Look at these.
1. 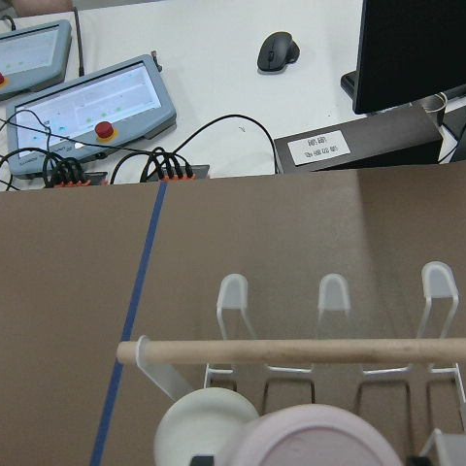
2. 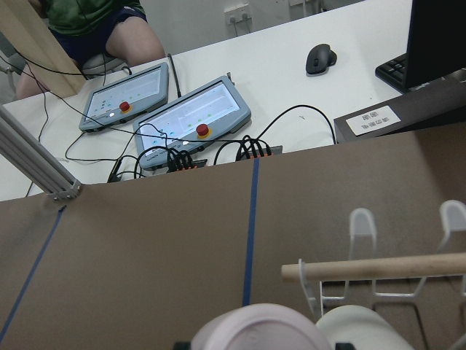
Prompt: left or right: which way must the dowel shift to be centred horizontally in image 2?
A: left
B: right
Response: A

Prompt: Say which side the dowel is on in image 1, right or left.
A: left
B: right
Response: B

